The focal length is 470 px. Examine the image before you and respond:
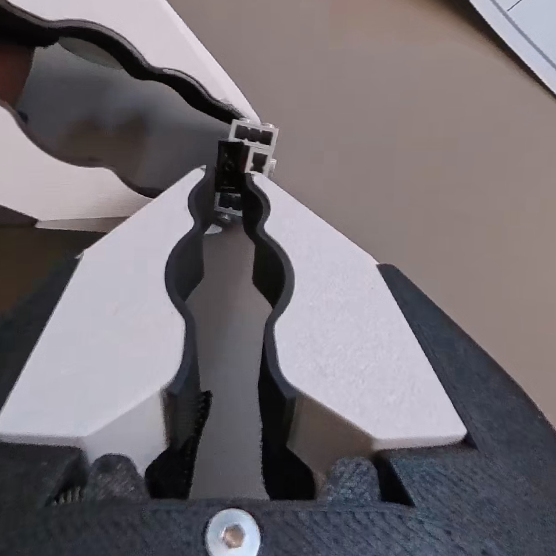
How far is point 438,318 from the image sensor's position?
89 mm

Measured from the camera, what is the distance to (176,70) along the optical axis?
0.134 m

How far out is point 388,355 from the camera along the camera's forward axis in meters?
0.081

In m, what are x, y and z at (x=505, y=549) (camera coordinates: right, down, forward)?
(0.026, 0.030, 0.061)

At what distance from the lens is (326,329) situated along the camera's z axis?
0.085m

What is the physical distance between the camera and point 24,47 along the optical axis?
143mm

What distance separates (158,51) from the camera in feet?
0.426

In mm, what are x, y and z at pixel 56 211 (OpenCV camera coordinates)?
(-64, -21, 127)

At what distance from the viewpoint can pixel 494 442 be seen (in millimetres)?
72

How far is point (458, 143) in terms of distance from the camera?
173 millimetres

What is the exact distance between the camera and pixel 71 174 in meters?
0.126

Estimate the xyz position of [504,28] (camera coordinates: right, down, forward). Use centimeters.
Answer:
(8.2, -9.3, 16.9)
